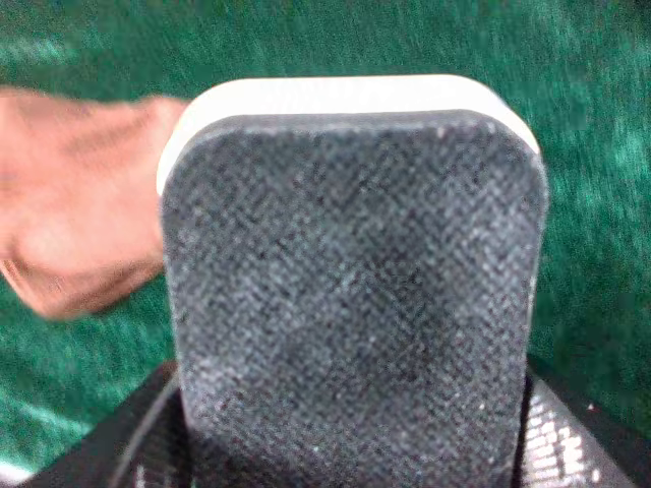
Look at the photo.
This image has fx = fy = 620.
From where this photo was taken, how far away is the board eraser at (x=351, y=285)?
Approximately 83 mm

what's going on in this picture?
a dark grey fuzzy pad with a white back, looking like a board eraser, is seen up close over a green surface, with a reddish-brown cloth-like thing lying to the left.

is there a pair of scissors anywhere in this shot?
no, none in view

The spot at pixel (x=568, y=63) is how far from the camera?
Approximately 290 mm

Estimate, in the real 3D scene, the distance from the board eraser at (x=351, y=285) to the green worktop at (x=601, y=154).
Approximately 254 mm

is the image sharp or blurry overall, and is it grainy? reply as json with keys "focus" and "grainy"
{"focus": "blurry", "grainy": true}

